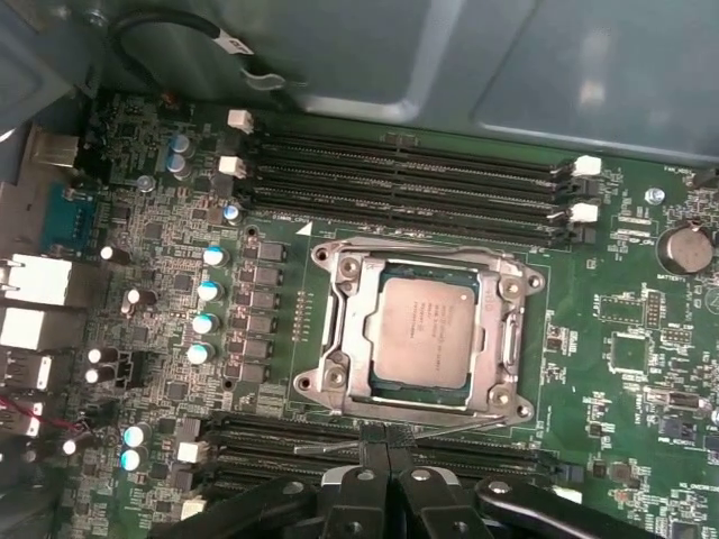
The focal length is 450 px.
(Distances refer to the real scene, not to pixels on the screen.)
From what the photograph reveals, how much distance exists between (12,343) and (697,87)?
0.858ft

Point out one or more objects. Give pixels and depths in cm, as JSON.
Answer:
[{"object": "cpu", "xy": [426, 330], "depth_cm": 18.8}, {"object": "metal-framed socket", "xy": [338, 338], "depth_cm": 18.9}, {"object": "green motherboard", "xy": [629, 338], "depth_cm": 19.8}]

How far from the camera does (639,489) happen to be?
0.190 metres

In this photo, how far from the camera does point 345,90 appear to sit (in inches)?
7.56

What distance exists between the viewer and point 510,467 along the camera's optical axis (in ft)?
0.610

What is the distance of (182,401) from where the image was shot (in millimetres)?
190

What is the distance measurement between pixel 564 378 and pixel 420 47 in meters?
0.149

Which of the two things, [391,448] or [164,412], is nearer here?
[391,448]

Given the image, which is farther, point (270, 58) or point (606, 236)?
point (606, 236)

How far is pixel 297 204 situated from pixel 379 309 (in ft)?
0.194

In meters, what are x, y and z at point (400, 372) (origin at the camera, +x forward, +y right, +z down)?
(0.186, 0.017, 0.041)

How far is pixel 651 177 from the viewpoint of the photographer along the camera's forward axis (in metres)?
0.206

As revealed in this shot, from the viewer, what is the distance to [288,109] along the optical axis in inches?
8.05

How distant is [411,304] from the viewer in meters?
0.189

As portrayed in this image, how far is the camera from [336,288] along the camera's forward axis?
0.629 ft

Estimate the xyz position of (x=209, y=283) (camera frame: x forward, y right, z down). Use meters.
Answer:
(0.187, -0.063, 0.004)

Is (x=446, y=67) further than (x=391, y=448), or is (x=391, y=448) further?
(x=446, y=67)

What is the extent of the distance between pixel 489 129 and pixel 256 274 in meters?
0.122
